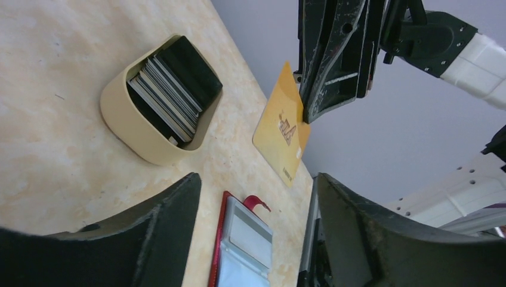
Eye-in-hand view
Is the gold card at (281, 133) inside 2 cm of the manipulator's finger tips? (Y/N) N
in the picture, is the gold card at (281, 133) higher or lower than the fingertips higher
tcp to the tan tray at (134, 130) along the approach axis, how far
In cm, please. 7.1 cm
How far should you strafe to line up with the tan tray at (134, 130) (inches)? left by 4.2 in
